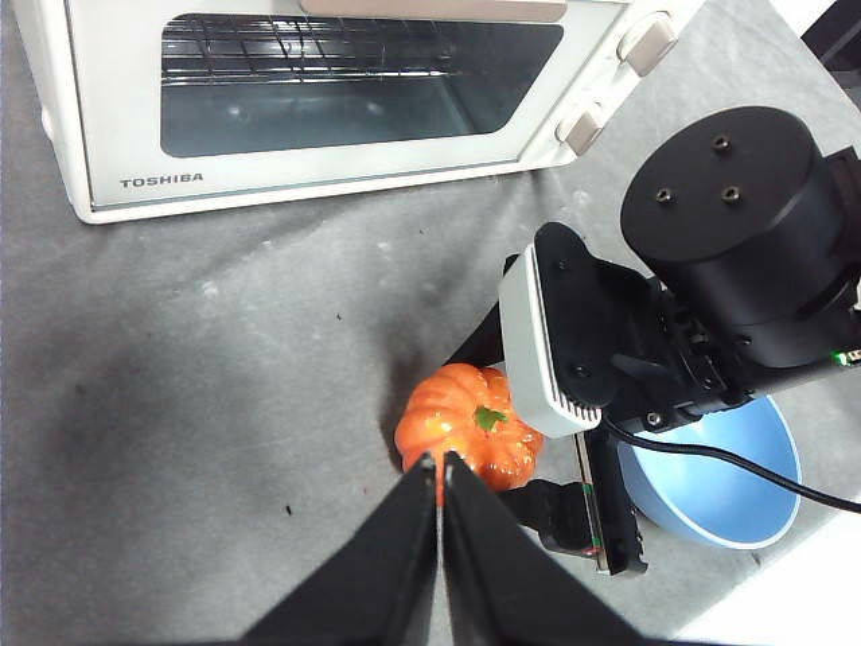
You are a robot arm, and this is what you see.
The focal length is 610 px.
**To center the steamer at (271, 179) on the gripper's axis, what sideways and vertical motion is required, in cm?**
10.1 centimeters left; 2.4 centimeters up

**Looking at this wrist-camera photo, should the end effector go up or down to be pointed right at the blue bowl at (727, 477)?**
down

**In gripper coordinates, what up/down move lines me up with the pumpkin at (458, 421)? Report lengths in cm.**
8.7 centimeters down

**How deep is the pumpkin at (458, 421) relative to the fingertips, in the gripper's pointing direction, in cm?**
roughly 17.3 centimeters

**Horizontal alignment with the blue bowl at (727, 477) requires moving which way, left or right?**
right

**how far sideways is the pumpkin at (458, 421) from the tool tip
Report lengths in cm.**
0.8 centimeters right

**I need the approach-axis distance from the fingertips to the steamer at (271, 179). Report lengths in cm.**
roughly 26.4 centimeters

